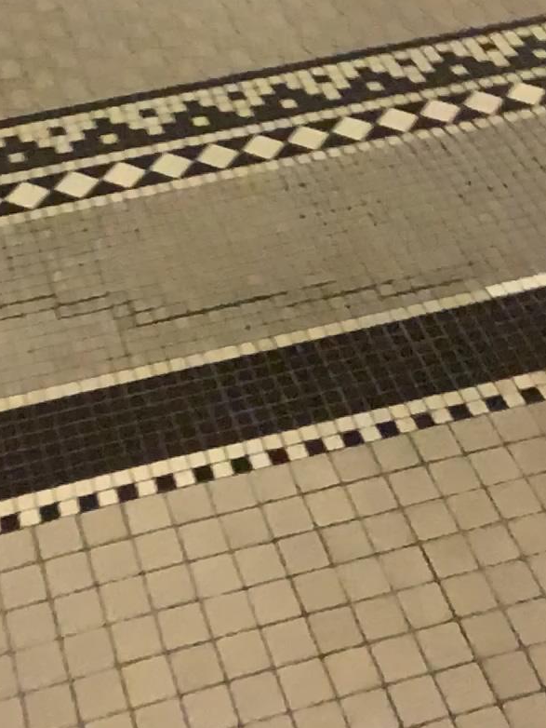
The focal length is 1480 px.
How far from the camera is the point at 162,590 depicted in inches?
56.0

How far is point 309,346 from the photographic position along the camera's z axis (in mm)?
1653

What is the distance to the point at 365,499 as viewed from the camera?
150 cm

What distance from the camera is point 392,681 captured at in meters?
1.35

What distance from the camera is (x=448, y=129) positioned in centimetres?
193

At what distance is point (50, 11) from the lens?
2.13 metres

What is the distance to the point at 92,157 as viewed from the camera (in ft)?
6.15

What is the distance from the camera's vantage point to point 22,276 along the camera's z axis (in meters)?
1.73

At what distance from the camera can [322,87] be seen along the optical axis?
198 cm
